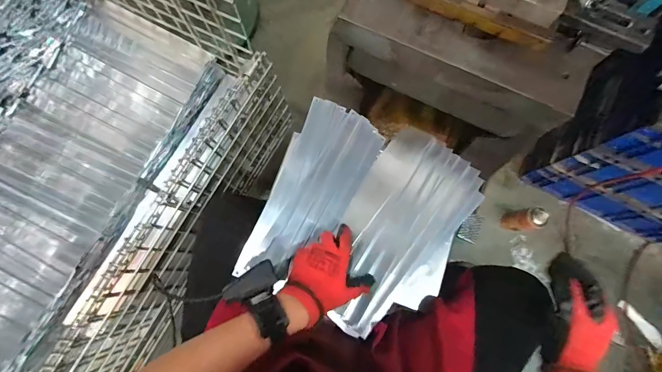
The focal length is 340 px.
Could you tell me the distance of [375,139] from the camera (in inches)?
24.16

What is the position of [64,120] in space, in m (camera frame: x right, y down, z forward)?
(-0.703, -0.173, 0.909)

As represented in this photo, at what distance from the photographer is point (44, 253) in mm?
1002

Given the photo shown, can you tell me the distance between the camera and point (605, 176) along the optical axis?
88.6cm

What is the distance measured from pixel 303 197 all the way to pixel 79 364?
0.541 meters

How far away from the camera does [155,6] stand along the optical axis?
750 millimetres

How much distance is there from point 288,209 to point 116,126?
0.813 m

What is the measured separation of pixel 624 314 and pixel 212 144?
1.285 meters

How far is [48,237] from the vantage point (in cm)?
100.3

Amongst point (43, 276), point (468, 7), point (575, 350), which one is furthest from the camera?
point (43, 276)

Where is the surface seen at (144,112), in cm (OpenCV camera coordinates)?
(-61.1, -24.1, 112.7)

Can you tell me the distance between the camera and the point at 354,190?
596 millimetres

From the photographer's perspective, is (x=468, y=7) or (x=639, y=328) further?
(x=639, y=328)

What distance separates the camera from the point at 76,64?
0.854 metres

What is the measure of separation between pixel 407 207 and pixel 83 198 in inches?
39.89

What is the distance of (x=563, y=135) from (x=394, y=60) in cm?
71.3

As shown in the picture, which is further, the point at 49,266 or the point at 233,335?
the point at 49,266

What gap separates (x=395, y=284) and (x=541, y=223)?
2.104 ft

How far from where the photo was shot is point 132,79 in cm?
102.5

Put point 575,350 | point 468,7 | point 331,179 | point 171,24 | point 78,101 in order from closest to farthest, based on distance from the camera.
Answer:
1. point 575,350
2. point 468,7
3. point 331,179
4. point 171,24
5. point 78,101

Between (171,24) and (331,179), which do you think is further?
(171,24)

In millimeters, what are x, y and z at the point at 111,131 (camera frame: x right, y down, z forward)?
(-679, -170, 1062)

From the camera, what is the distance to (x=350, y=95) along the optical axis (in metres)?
0.786
